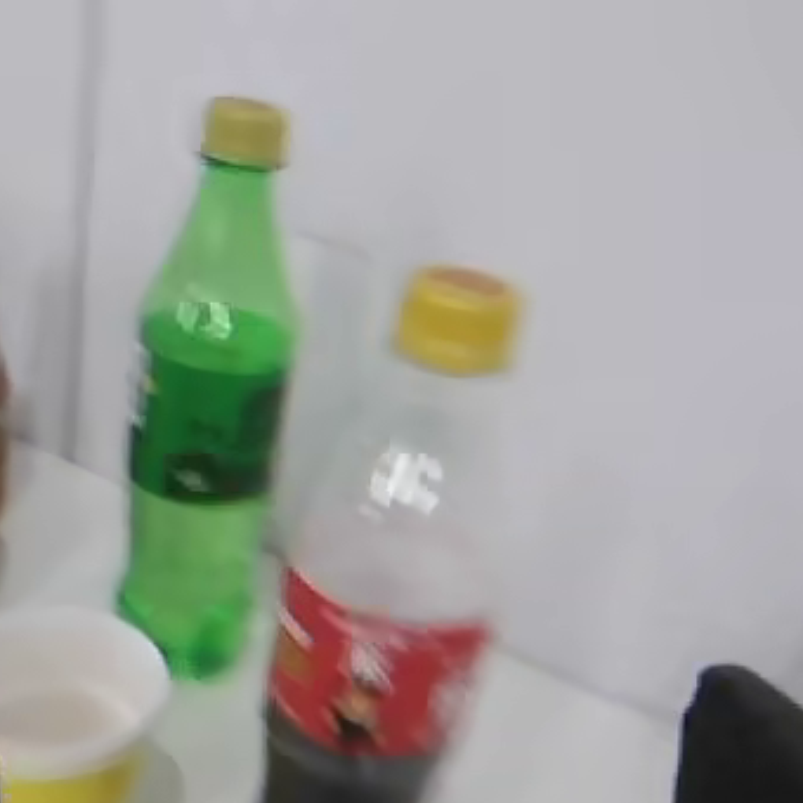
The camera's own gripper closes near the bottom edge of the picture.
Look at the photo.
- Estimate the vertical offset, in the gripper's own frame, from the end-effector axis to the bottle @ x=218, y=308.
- It's 2.9 cm down in the gripper's frame.
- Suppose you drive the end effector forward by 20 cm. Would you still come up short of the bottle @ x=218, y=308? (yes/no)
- yes
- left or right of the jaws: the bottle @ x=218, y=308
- Should be left.
